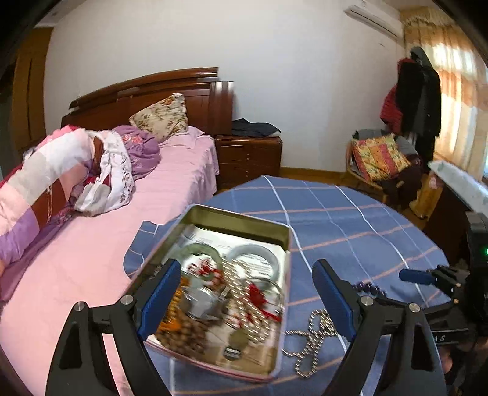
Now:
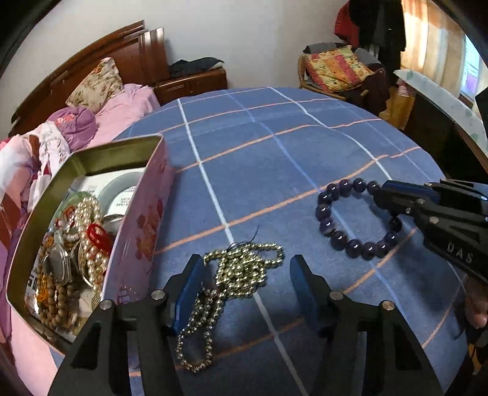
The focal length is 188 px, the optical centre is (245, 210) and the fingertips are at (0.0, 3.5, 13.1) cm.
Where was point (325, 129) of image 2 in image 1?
[377, 237]
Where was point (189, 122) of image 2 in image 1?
[287, 211]
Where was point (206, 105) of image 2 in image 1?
[294, 196]
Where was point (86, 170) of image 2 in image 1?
[198, 222]
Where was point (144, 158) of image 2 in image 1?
[253, 232]
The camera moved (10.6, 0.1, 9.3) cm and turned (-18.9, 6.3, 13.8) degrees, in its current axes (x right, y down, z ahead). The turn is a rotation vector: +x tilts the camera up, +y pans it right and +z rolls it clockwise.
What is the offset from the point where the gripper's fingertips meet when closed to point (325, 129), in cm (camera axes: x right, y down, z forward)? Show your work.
Same point in image 1: (377, 237)
Lens distortion: too large to triangulate
Depth ≈ 22.4 cm
Right of the camera ≈ 10.9 cm
Down from the camera ≈ -11.0 cm
Offset = (right, down, depth) − fingertips = (10.9, -11.0, 22.4) − (0.0, 3.5, 13.1) = (10.9, -14.5, 9.3) cm
If I closed now, would that point be between the fingertips? no
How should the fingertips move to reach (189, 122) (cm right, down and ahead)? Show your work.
Same point in image 1: (287, 211)
Lens distortion: too large to triangulate
Depth ≈ 24.5 cm
Right of the camera ≈ -8.2 cm
Down from the camera ≈ -12.9 cm
Offset = (right, down, depth) − fingertips = (-8.2, -12.9, 24.5) − (0.0, 3.5, 13.1) = (-8.2, -16.4, 11.4) cm
If I closed now, would that point be between the fingertips? no
